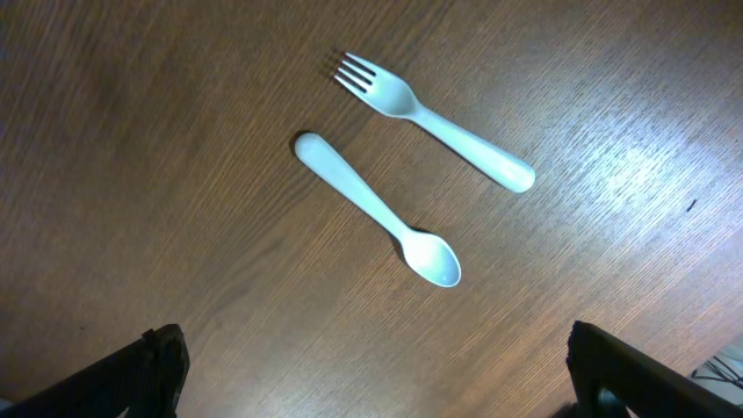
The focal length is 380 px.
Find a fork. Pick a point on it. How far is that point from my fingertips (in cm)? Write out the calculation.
Where the fingertips would meet: at (367, 346), depth ≈ 9.5 cm
Fork: at (383, 91), depth ≈ 25.1 cm
Forward = object depth − fingertip depth = 25.1 − 9.5 = 15.6 cm
Right of the fingertips ≈ 1.1 cm
Down from the fingertips ≈ -11.3 cm
Distance = √(forward² + right² + down²) = √(15.6² + 1.1² + (-11.3)²) = 19.3 cm
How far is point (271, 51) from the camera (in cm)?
24.7
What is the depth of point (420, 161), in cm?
27.4
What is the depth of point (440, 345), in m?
0.33
